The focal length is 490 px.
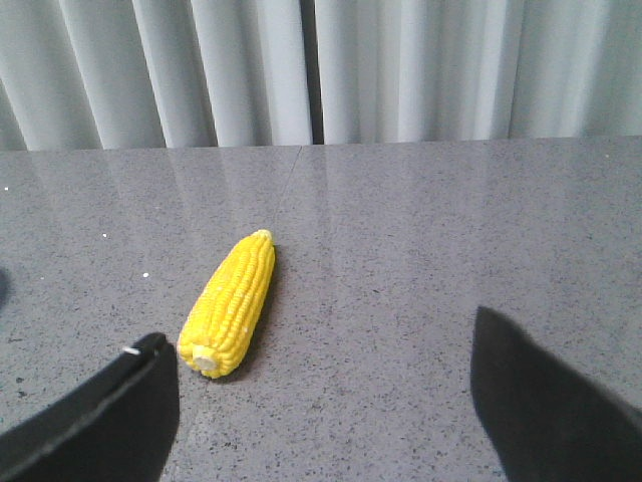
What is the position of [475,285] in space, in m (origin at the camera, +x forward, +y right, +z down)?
(0.449, 0.143, 0.051)

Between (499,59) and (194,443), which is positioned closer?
(194,443)

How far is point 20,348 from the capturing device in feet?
1.36

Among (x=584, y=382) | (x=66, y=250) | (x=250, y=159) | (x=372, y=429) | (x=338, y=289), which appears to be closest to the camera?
(x=584, y=382)

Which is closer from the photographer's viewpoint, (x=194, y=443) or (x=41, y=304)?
(x=194, y=443)

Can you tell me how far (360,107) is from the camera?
0.76 meters

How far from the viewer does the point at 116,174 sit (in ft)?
2.38

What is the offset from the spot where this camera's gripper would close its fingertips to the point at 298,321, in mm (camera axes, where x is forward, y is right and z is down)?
(307, -20, 47)

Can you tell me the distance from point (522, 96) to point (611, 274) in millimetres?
360

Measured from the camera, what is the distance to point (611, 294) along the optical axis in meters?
0.42

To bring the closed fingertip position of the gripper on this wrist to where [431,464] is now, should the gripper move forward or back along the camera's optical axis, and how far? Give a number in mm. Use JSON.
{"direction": "forward", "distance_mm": 188}

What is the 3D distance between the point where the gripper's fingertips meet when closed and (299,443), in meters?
0.23

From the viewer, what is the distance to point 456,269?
0.47m

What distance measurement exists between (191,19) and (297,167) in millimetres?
268

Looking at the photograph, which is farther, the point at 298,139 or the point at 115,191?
the point at 298,139

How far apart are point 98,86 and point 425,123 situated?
0.50 meters

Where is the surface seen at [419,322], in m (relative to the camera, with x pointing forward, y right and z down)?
(0.412, 0.085, 0.078)

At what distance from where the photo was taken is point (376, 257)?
1.631 ft

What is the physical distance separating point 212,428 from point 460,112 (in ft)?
1.89

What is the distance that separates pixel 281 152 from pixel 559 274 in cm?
43.9

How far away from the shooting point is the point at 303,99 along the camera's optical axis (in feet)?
2.45

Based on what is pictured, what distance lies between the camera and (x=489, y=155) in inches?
27.17

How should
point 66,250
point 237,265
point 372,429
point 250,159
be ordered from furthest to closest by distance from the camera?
point 250,159, point 66,250, point 237,265, point 372,429

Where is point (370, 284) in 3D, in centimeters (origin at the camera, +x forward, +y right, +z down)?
(46.0, 4.9, 5.2)

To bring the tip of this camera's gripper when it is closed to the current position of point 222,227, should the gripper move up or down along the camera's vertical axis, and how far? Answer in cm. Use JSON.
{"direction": "up", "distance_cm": 3.4}

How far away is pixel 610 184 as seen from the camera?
1.935 ft

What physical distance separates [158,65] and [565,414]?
763mm
